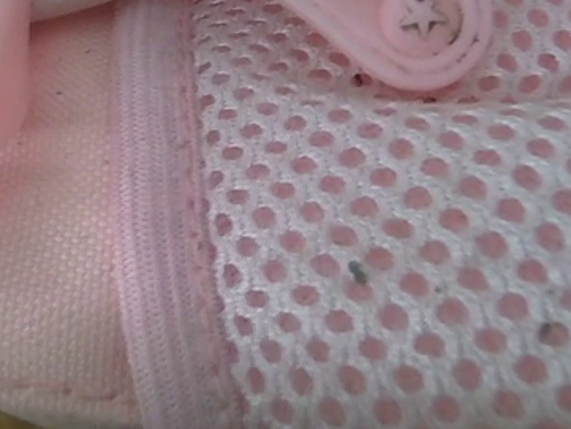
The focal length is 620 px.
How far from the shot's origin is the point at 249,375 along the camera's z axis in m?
0.069

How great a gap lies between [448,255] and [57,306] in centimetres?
4.3

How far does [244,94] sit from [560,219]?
0.039 m

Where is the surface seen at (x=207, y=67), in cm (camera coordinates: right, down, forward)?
(-1.0, -2.0, 8.2)

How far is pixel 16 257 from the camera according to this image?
0.071 metres

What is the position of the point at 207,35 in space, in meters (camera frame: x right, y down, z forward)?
(-0.011, -0.025, 0.085)

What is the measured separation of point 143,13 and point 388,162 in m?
0.041

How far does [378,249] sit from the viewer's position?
0.071 m

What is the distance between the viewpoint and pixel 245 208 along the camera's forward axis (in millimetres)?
72

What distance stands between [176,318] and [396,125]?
3.4 centimetres

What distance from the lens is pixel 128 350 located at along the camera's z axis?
0.068 meters

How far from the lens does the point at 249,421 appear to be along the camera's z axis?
0.069 meters

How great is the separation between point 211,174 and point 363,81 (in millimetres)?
23

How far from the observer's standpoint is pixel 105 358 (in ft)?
0.226

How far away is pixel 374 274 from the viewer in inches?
2.72

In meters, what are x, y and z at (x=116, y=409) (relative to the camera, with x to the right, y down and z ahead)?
(-0.019, 0.021, 0.069)

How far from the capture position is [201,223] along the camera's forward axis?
0.072 metres

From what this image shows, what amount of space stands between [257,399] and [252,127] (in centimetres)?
3.2
